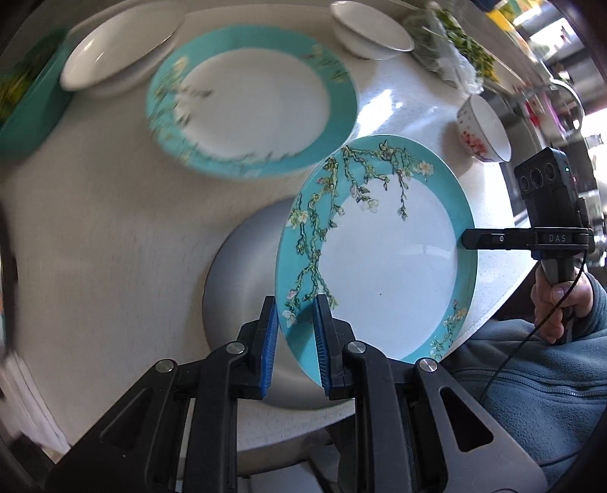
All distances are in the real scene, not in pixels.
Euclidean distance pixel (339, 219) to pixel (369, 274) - 4.4 cm.
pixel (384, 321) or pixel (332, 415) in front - Pixel (384, 321).
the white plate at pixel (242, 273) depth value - 23.1 cm.
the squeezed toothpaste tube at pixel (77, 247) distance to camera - Squeezed toothpaste tube not visible.
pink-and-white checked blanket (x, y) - Not in view.
